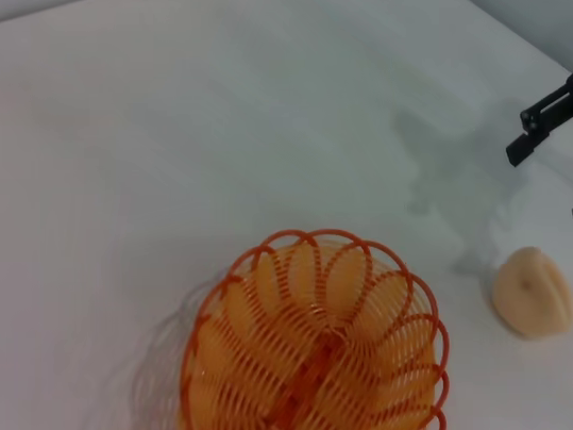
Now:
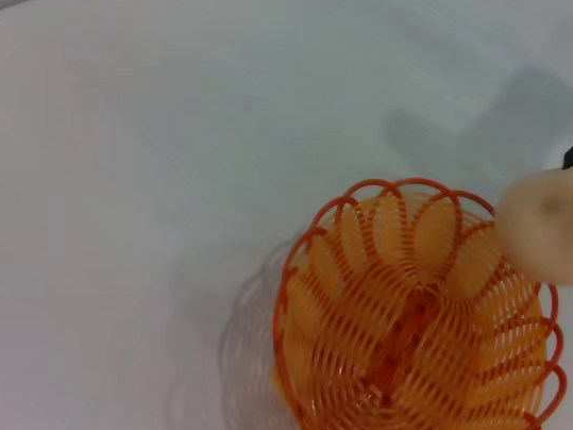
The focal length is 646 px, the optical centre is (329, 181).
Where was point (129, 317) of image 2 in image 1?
[46, 355]
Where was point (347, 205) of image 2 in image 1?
[263, 254]
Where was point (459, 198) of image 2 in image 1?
[370, 248]
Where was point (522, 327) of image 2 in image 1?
[416, 371]
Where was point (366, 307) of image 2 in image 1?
[275, 348]
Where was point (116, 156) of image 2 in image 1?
[46, 194]
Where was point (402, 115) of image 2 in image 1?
[330, 157]
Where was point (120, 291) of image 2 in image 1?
[40, 329]
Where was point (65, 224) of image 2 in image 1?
out of view
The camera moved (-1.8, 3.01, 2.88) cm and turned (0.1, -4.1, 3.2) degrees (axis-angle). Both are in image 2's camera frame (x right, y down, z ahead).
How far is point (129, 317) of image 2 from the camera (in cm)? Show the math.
Match in image 1: (46, 355)
Lens distortion: small
Corrected for the turn = (46, 355) rotated by (-0.1, 4.1, -3.2) degrees = (109, 365)
Disparity in y = 365 - 317 = 48 px
Pixels from centre = 365 - 181 = 184 px
Depth = (focal length * move down - pixels from centre * move ahead) / disparity = (646 * 3.01 - 184 * 2.88) / 48 = (1944.46 - 529.92) / 48 = 1414.54 / 48 = 29.5 cm
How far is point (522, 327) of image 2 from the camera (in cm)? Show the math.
Match in image 1: (416, 371)
Lens distortion: small
Corrected for the turn = (416, 371) rotated by (-0.1, 4.1, -3.2) degrees = (474, 368)
Disparity in x = 474 - 522 = -48 px
Pixels from centre = 474 - 329 = 145 px
Depth = (focal length * move right - pixels from centre * move ahead) / disparity = (646 * (-1.8) - 145 * 2.88) / (-48) = (-1162.8 - 417.6) / (-48) = -1580.4 / (-48) = 32.9 cm
